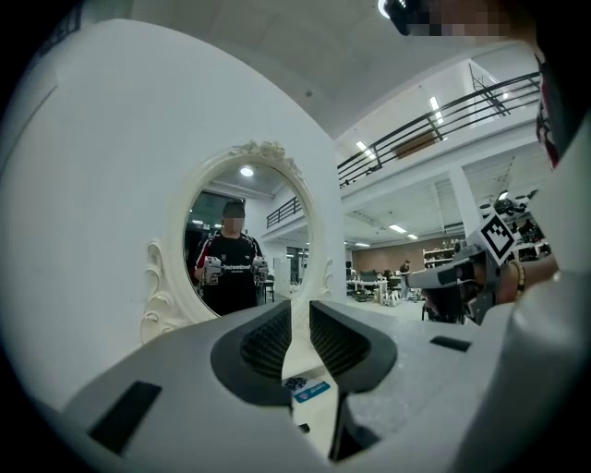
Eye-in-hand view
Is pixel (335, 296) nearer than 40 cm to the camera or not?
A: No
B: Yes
A
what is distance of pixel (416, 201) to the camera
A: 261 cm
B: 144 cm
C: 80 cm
A
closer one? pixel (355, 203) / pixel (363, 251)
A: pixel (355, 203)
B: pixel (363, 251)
A
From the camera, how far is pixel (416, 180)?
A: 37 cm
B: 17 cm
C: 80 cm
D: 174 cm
D
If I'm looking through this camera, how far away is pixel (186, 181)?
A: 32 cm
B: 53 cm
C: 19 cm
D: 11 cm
A
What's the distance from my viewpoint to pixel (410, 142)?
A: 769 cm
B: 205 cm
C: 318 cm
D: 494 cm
B
